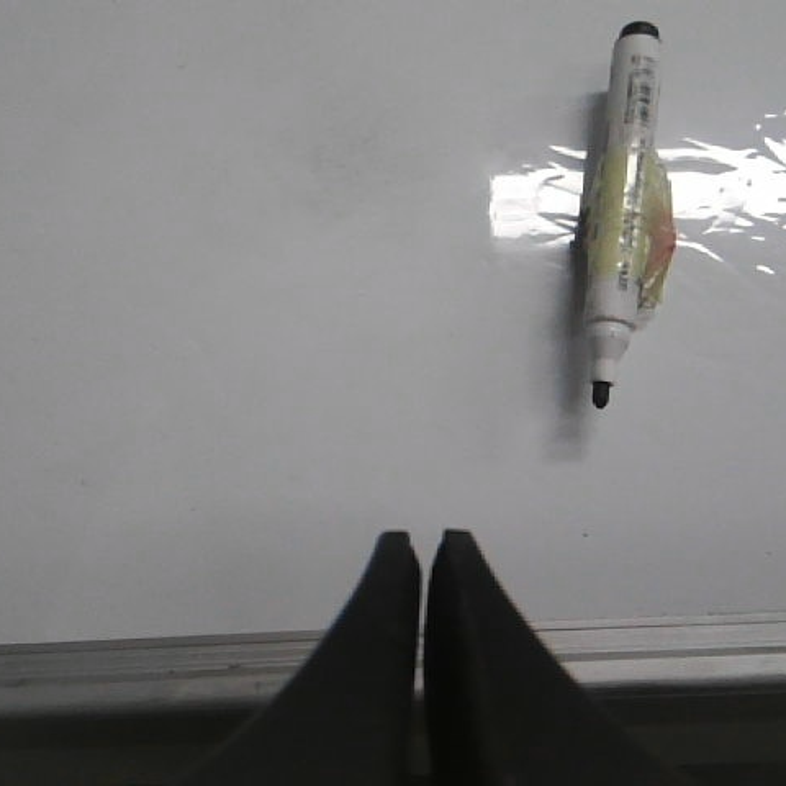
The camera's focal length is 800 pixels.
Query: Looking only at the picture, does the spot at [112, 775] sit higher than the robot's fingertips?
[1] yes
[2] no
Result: [2] no
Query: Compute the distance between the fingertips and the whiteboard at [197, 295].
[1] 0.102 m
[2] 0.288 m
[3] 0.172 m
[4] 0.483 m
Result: [3] 0.172 m
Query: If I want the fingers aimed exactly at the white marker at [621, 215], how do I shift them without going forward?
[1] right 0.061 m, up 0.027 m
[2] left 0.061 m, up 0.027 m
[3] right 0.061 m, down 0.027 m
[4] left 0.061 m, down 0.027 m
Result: [1] right 0.061 m, up 0.027 m
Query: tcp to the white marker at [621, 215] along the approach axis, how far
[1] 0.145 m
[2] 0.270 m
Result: [1] 0.145 m
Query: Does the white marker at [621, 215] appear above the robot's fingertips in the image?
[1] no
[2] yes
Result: [2] yes
